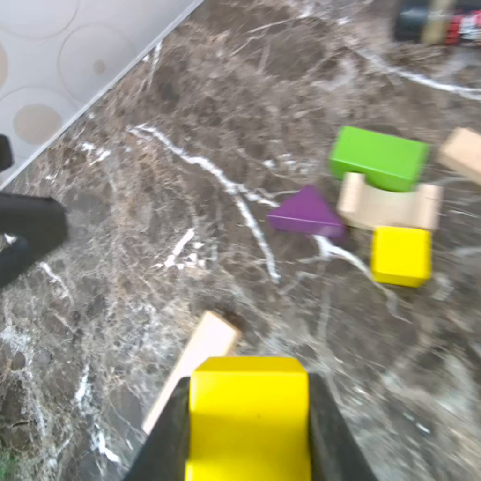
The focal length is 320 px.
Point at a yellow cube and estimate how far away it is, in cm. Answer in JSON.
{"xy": [402, 247], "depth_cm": 20.4}
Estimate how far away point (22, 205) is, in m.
0.101
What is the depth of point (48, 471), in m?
0.249
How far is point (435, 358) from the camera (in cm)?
20.4
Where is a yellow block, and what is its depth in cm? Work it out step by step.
Position in the image: (248, 397)
Endpoints: (190, 426), (307, 426)
Apparent span = 307 - 190 = 117 px
Actual span ≈ 2.8 cm
Distance = focal length × actual span / apparent span = 320 × 2.8 / 117 = 7.7 cm
